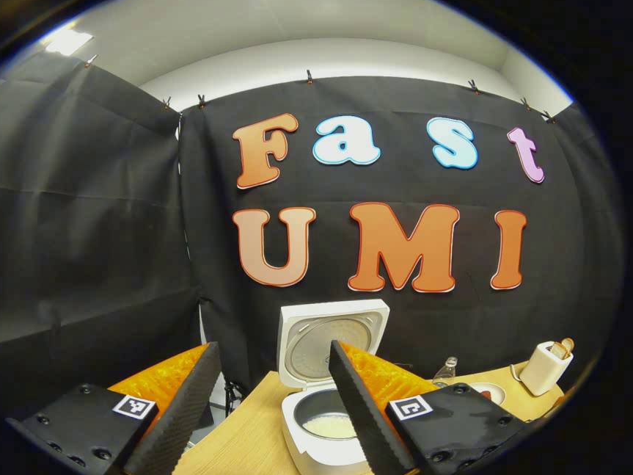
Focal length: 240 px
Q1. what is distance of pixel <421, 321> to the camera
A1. approximately 67.4 centimeters

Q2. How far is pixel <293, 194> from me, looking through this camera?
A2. approximately 80.9 centimeters

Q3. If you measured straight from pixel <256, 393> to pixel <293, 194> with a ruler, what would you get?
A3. approximately 78.6 centimeters

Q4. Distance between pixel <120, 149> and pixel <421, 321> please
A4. approximately 124.8 centimeters

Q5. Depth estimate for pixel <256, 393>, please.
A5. approximately 58.4 centimeters

